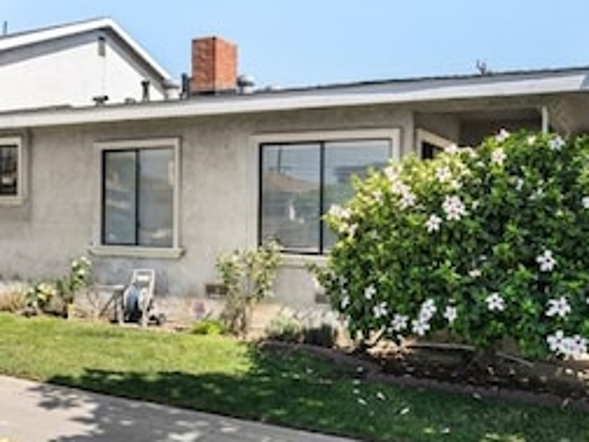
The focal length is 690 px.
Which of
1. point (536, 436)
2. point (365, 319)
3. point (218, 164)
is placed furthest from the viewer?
point (218, 164)

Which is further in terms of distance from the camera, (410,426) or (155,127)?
(155,127)

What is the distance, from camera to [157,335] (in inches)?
373

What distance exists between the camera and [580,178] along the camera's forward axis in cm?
686

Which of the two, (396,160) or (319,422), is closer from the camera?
(319,422)

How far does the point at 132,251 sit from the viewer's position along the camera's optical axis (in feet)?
35.9

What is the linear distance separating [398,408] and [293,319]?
124 inches

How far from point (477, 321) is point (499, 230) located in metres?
0.91

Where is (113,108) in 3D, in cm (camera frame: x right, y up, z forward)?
(-282, 174, 1029)

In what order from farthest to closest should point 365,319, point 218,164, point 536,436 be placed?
1. point 218,164
2. point 365,319
3. point 536,436

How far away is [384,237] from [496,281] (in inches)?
46.6

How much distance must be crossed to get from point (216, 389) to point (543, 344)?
3.02 meters

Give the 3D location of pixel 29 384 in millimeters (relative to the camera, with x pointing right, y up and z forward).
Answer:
(-2738, -1674, 6916)

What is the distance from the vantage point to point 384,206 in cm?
750

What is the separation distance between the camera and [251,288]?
9.91 metres

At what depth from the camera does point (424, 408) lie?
671cm

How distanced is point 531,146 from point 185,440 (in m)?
4.32

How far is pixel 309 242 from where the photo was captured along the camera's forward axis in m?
9.87

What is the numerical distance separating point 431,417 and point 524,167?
8.32ft

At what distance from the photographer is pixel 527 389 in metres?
7.49

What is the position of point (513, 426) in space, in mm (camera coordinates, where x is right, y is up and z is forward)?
(1757, -1685, 6299)

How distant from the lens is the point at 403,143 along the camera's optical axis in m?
9.23

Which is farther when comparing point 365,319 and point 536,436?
point 365,319
